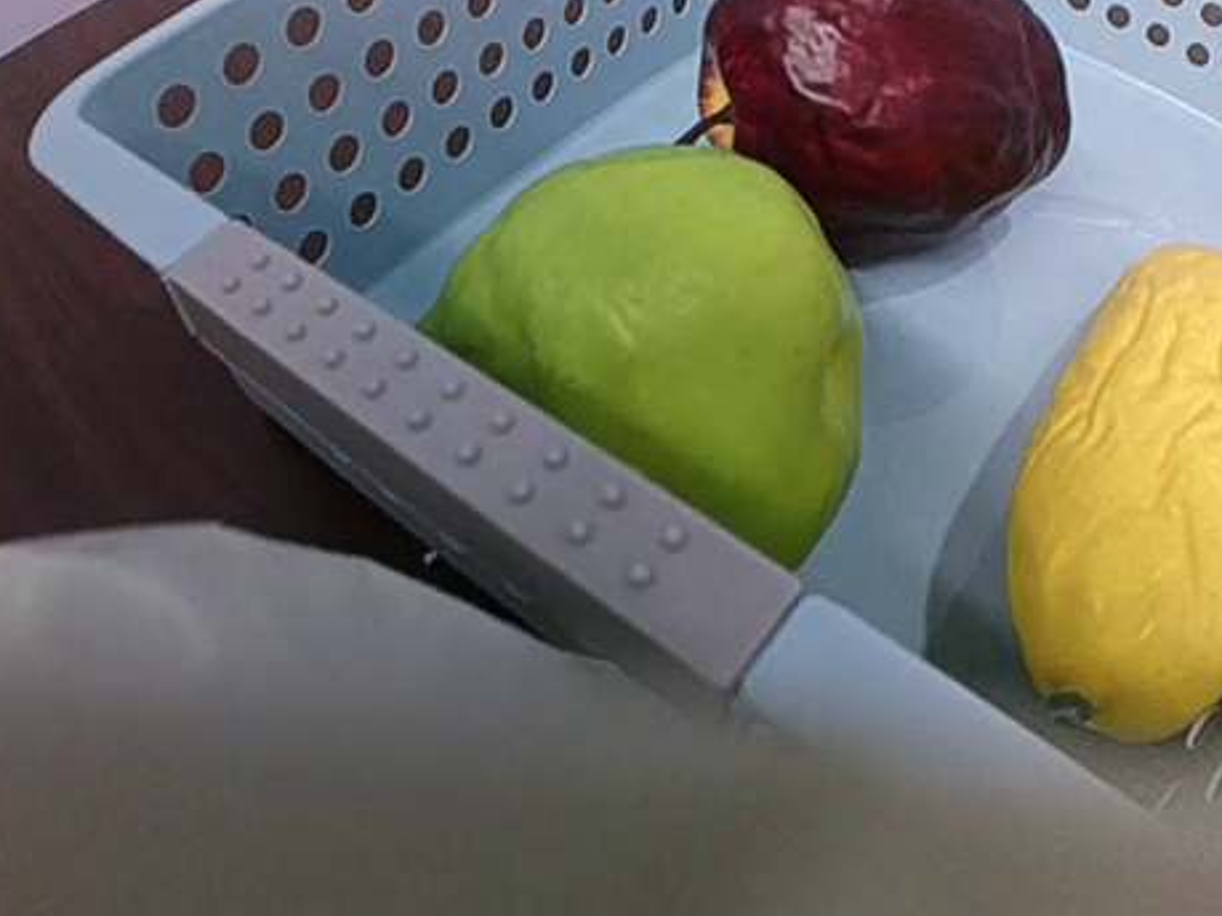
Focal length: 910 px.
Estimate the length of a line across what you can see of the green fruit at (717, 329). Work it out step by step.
Physical size ≈ 5.6 cm
Endpoints: (517, 200), (859, 420)
Apparent size = √((859 − 517)² + (420 − 200)²) = 407 px
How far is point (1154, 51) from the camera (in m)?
0.233
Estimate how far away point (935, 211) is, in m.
0.164
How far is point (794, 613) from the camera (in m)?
0.069
